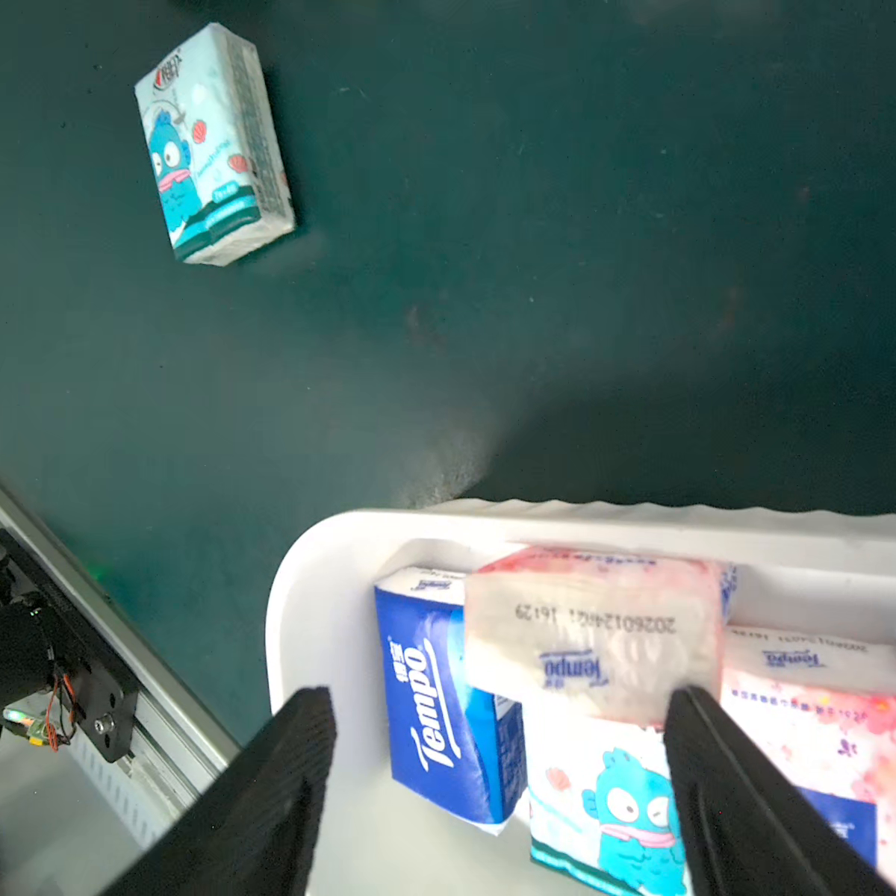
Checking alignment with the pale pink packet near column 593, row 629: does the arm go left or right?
Should be right.
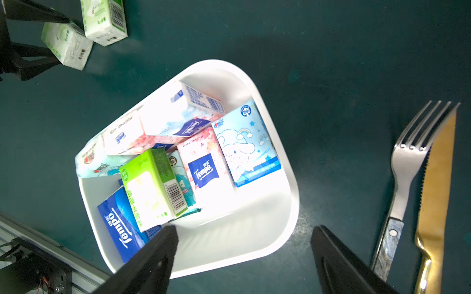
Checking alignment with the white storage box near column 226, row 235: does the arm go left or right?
Should be left.
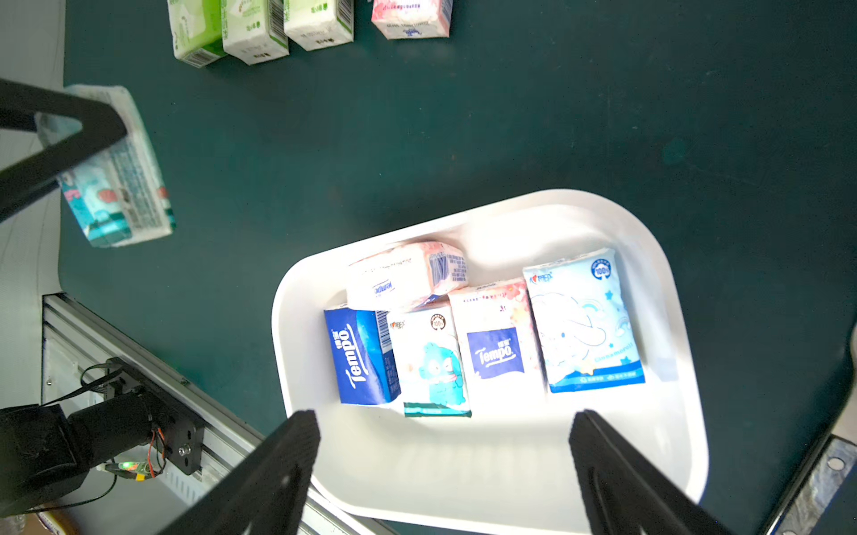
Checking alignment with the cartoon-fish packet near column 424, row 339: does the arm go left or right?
Should be left.
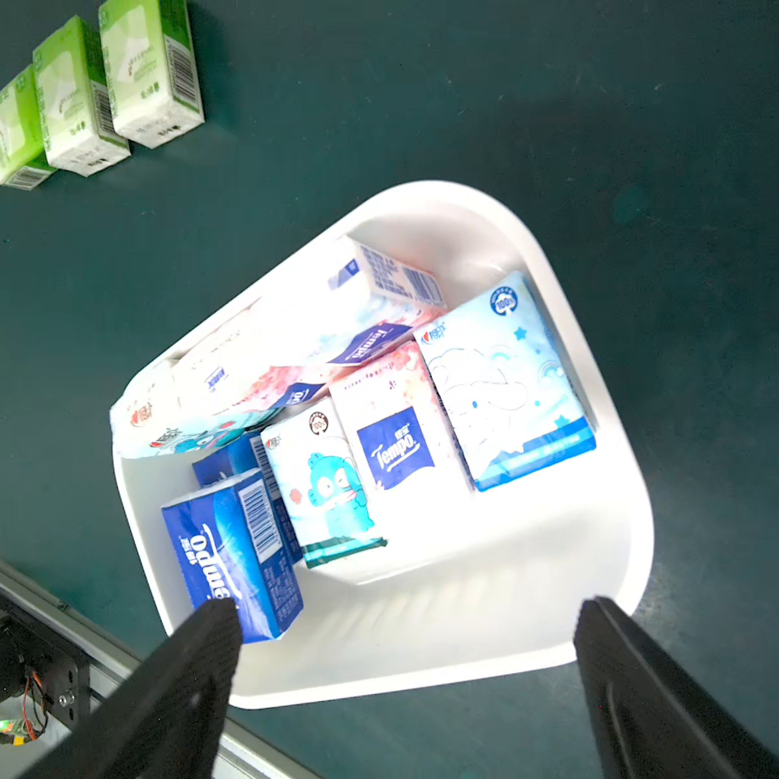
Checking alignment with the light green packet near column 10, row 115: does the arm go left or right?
Should be left.
